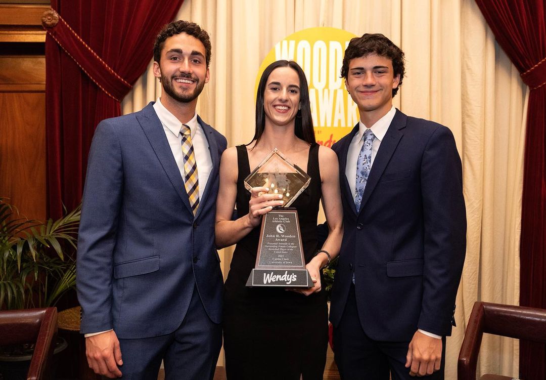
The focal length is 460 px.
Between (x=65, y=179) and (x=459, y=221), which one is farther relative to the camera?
(x=65, y=179)

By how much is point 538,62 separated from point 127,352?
12.3 ft

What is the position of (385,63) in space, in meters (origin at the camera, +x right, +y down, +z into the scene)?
(0.54, -0.61, 2.22)

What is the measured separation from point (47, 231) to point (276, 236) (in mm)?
1841

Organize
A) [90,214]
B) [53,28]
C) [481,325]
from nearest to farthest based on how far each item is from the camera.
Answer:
[90,214]
[481,325]
[53,28]

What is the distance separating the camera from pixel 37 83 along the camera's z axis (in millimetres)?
4176

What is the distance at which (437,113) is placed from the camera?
3951 mm

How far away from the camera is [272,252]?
2.01 m

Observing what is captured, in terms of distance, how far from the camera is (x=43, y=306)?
358 centimetres

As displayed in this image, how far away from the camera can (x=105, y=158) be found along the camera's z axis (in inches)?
77.0

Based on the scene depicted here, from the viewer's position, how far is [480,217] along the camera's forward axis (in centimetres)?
396

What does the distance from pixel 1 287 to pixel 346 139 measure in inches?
89.7

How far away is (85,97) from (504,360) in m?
4.23

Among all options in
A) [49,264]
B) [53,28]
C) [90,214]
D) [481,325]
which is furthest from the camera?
[53,28]

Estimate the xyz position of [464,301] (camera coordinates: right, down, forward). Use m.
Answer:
(1.64, 0.95, 3.96)

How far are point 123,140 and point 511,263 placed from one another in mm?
3367

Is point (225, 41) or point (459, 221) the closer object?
point (459, 221)

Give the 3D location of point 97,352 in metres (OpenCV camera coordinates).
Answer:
(-0.72, 0.67, 1.89)

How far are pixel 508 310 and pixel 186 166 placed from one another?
1.71m

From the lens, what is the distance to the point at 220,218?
2.27 meters

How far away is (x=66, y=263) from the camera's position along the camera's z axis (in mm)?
3336

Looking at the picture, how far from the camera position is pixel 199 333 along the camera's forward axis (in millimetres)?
2051

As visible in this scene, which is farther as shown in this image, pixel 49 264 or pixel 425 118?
pixel 425 118
